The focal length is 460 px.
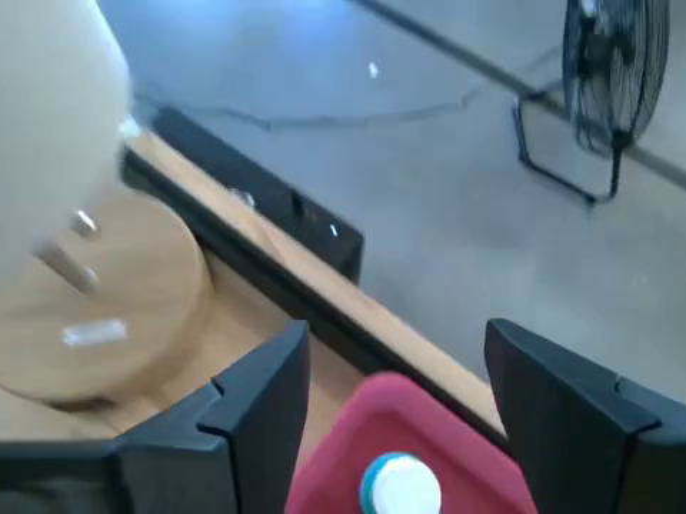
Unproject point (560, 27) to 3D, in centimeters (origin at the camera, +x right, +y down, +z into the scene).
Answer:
(88.3, -93.0, 181.8)

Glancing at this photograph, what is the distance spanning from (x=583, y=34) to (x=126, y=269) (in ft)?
4.394

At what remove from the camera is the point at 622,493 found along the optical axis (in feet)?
0.190

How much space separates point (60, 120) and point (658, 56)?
126.2cm

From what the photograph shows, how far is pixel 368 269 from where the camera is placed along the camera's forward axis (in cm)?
130.2

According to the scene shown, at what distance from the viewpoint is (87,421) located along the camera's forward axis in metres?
0.284

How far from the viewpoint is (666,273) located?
4.361ft

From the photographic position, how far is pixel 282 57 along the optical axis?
5.502ft

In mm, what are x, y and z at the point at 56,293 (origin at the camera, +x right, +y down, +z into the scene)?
(-174, 22, 286)

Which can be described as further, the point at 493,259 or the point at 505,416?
the point at 493,259

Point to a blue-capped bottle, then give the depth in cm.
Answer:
(399,484), 18.7 cm

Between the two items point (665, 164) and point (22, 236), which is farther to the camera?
point (665, 164)

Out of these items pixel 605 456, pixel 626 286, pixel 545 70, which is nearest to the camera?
pixel 605 456

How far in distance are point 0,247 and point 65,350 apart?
0.158 m

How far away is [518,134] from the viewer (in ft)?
5.075

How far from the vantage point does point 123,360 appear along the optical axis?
26.9 cm

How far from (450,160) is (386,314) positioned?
49.93 inches

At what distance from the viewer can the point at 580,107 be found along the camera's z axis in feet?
4.374
